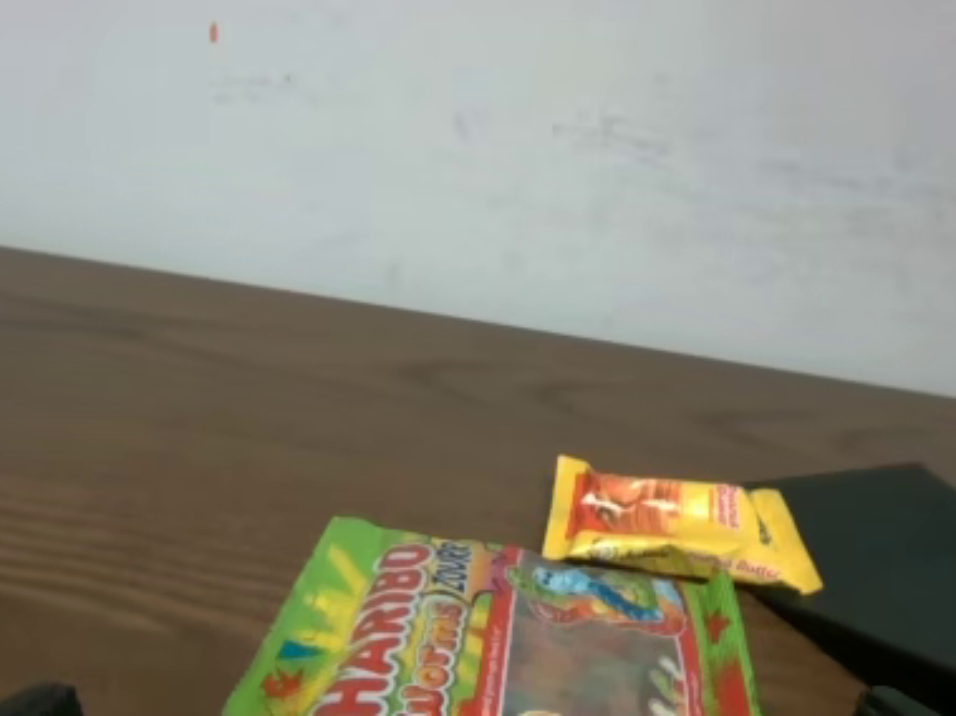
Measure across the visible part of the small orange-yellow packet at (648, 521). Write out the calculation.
Real span ≈ 12.3 cm
Edges: (550, 505), (804, 547)
Span in pixels = √((804 − 550)² + (547 − 505)²) = 257 px
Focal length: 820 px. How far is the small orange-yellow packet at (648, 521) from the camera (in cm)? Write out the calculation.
Distance = focal length × real span / span in pixels = 820 × 12.3 / 257 = 39.2 cm
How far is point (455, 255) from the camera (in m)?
0.593
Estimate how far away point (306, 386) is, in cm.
49.7
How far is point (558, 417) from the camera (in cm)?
50.6
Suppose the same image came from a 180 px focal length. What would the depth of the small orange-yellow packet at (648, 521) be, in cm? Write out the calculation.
Distance = focal length × real span / span in pixels = 180 × 12.3 / 257 = 8.6 cm
